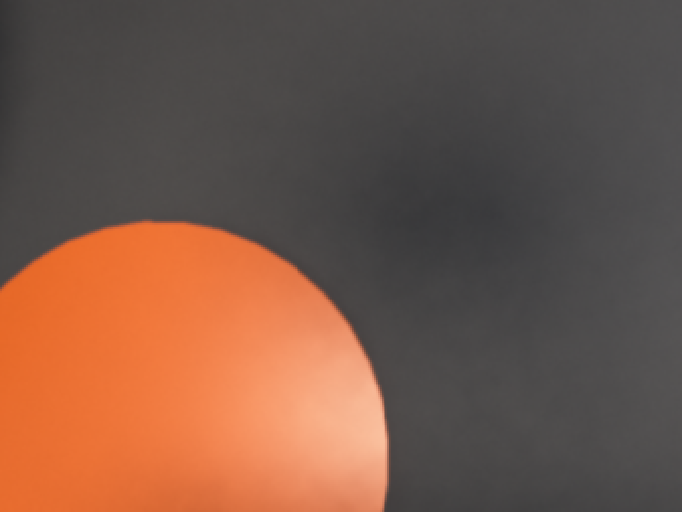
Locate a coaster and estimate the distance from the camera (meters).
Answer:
(157, 443), 0.154 meters

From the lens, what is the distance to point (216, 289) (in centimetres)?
15.6

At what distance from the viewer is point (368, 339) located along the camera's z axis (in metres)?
0.156

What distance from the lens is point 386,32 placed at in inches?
6.34

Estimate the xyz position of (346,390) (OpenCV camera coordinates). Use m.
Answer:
(0.001, 0.026, 0.151)

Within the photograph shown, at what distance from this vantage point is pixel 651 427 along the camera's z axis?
148mm

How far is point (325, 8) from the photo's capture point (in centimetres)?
16.3

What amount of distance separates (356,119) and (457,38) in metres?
0.027

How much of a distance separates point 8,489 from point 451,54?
12.5cm

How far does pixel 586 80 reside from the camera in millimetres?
156

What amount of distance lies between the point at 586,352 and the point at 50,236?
4.42 inches

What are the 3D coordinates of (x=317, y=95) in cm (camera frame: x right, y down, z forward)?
(-0.5, -3.3, 16.1)

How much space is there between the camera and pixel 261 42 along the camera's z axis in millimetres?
164

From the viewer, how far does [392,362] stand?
0.155 m
